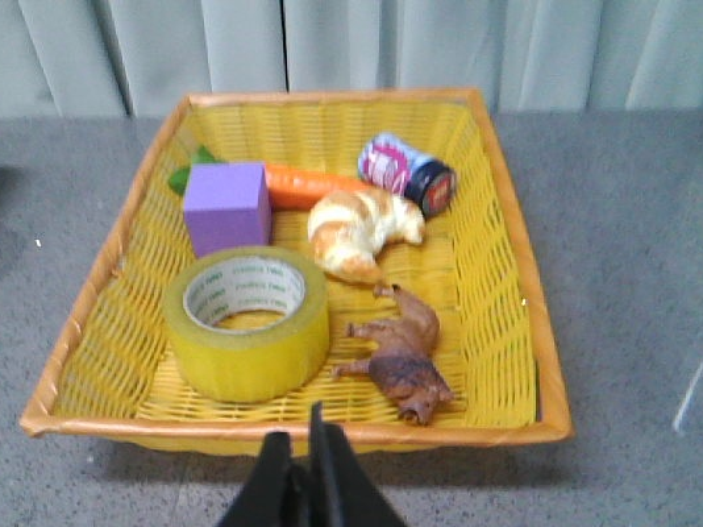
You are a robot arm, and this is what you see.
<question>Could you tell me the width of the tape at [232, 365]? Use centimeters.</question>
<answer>10.3 centimeters</answer>
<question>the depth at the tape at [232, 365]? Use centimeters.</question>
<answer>39.7 centimeters</answer>
